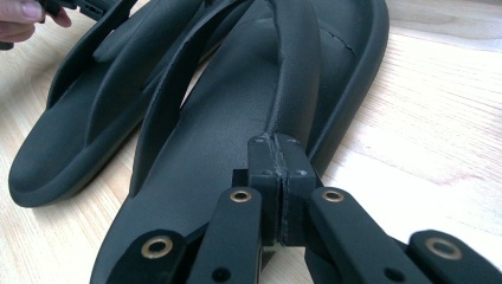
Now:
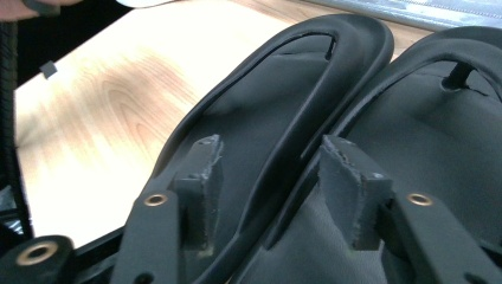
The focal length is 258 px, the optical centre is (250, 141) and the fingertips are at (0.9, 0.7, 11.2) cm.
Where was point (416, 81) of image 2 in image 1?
[261, 25]
